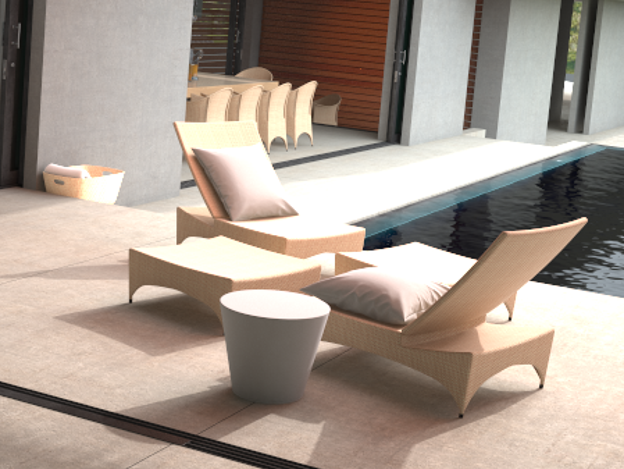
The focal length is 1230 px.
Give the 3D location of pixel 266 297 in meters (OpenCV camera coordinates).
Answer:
(-0.20, 0.27, 5.40)

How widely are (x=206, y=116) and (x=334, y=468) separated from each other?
911 centimetres

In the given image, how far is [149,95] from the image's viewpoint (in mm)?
10842

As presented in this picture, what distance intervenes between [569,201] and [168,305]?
7.71m

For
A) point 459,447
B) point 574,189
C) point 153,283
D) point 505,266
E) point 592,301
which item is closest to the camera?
point 459,447

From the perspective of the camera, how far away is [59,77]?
9613 millimetres

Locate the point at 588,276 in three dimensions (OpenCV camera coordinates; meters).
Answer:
(2.17, 0.32, 9.75)

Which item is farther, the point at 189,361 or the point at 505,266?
the point at 189,361

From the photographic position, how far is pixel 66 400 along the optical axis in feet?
16.4

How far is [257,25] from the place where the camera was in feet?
74.2

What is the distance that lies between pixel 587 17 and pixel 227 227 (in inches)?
825

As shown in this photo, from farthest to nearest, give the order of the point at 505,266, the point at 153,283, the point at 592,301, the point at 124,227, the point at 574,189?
the point at 574,189, the point at 124,227, the point at 592,301, the point at 153,283, the point at 505,266

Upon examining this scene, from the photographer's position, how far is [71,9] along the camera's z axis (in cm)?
960

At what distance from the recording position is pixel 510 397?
5617mm

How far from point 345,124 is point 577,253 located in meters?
14.4

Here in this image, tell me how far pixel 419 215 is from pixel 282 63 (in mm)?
11368

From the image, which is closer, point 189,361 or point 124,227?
point 189,361

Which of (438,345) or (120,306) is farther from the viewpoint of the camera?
(120,306)

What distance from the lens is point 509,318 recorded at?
6.94 m

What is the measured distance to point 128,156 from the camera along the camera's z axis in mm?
10702

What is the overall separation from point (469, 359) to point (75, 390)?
5.42ft

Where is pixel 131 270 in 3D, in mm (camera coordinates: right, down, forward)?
(-965, 191, 6560)

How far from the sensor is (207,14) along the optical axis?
19.0m
